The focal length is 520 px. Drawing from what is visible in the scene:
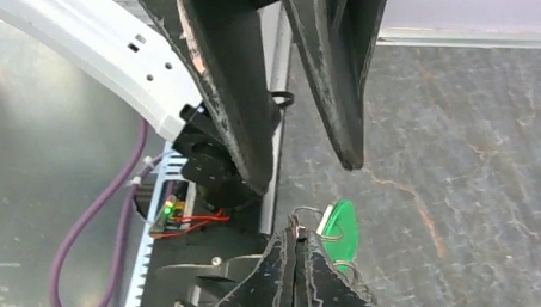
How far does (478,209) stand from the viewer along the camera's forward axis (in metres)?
0.510

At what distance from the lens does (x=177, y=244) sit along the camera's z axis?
50.9 cm

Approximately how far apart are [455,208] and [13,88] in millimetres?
539

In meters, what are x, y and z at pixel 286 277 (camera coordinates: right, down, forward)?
(0.003, 0.026, 0.107)

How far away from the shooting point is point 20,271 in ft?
1.669

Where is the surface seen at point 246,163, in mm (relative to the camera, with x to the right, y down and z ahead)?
(-7, 3, 156)

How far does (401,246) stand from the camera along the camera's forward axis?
0.494m

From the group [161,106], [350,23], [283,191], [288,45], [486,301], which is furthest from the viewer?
[288,45]

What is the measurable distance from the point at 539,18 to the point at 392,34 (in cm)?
21.0

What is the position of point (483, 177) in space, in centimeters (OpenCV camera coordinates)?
(22.5, 2.5, 53.2)

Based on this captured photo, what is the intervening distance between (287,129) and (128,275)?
0.231m

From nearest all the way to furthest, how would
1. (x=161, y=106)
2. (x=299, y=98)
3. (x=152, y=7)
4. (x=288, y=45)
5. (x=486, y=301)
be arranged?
(x=152, y=7) < (x=161, y=106) < (x=486, y=301) < (x=299, y=98) < (x=288, y=45)

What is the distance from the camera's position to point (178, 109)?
0.410m

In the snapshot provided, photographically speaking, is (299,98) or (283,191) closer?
(283,191)

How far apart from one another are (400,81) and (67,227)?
16.01 inches

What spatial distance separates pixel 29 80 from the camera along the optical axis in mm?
661

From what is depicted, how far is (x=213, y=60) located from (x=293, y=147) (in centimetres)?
42.3

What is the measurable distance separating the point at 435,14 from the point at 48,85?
51.4 centimetres

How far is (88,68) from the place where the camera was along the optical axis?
0.425 metres

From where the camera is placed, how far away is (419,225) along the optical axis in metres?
0.506

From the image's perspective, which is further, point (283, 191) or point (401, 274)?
point (283, 191)

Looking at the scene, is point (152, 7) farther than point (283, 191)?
No

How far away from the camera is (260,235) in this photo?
1.660 ft
